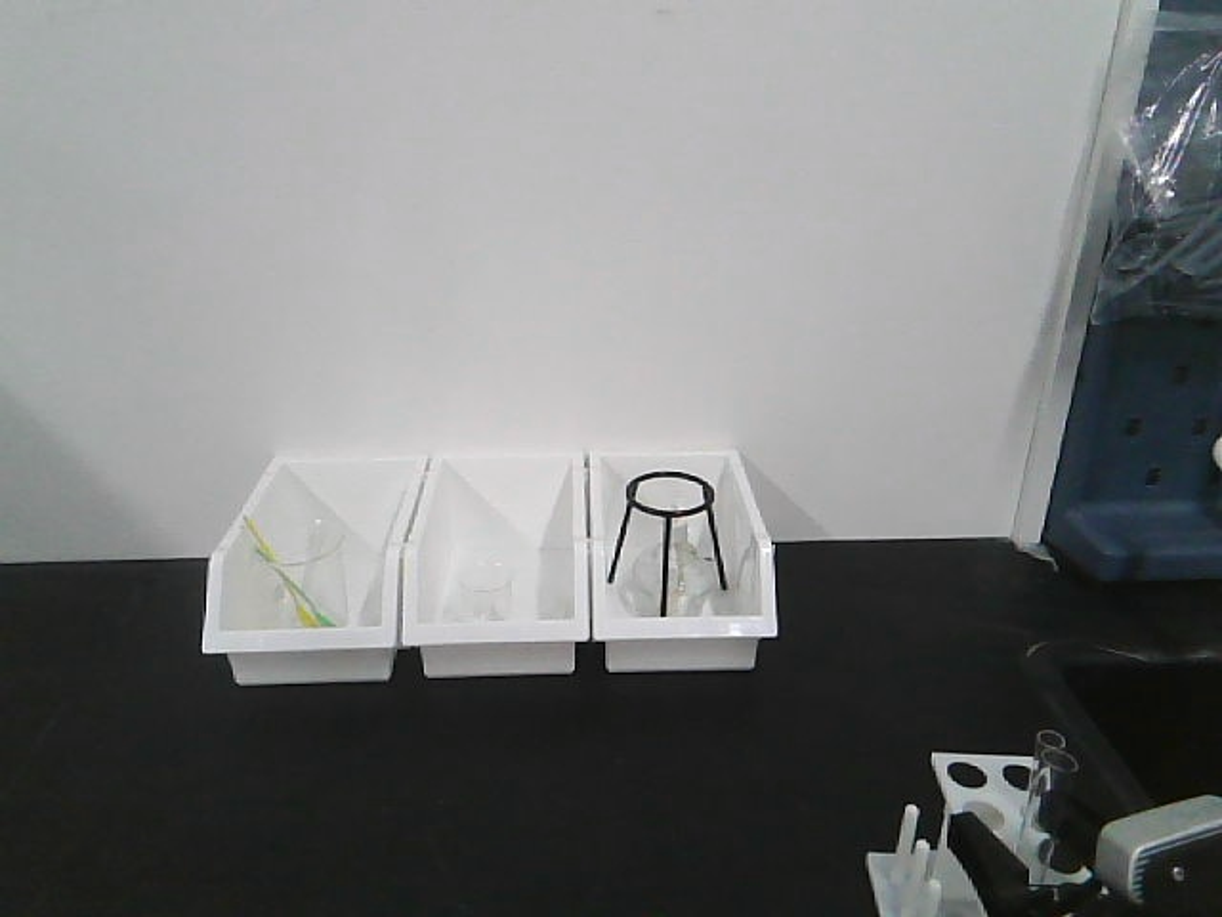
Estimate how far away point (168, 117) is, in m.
0.815
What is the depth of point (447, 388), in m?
0.926
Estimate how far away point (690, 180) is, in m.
0.857
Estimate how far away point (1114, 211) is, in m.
0.856
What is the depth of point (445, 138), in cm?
83.3
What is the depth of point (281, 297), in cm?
88.4
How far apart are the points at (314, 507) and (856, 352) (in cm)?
56.9
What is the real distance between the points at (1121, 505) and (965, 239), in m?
0.332
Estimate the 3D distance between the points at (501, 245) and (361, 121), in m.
0.160
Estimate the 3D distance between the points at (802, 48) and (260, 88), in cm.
47.2
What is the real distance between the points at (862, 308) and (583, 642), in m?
0.420
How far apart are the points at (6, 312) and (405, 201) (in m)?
0.389
